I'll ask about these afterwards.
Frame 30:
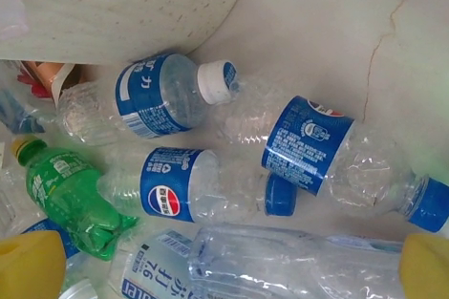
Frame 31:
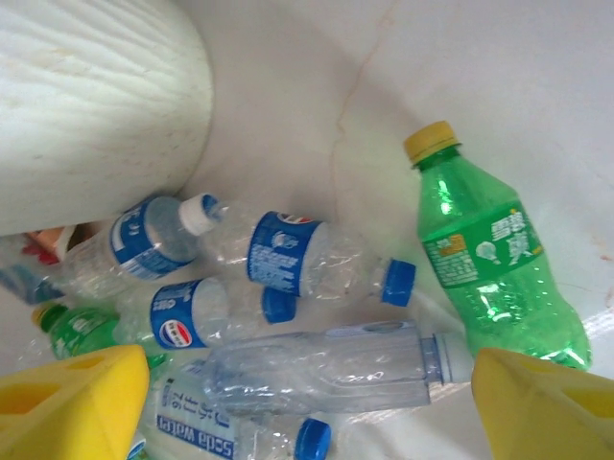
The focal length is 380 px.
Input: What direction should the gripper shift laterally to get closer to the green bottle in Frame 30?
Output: left
